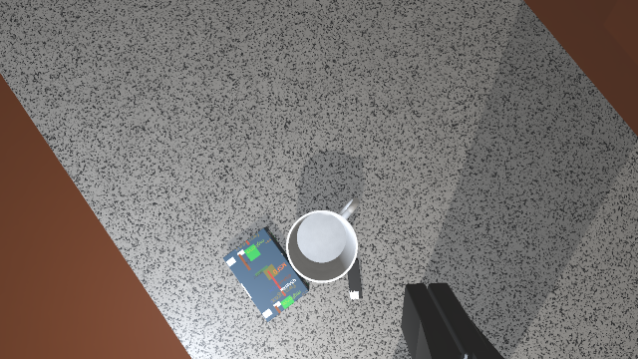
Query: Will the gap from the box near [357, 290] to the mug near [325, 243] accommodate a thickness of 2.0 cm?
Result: no
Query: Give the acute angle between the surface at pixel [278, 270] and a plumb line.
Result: 90 deg
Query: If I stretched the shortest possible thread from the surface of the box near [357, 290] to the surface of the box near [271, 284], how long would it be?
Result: 6.4 cm
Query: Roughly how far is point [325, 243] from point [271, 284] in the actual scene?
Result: 10.7 cm
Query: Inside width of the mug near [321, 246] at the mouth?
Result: 8.9 cm
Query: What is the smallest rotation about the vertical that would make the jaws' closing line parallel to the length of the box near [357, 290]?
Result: 85 deg
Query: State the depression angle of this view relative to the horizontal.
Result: 85 deg
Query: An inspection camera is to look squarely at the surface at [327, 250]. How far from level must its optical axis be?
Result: 90 deg
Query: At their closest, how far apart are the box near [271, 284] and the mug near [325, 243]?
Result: 1.8 cm
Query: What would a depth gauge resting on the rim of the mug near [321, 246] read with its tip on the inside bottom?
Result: 10.9 cm
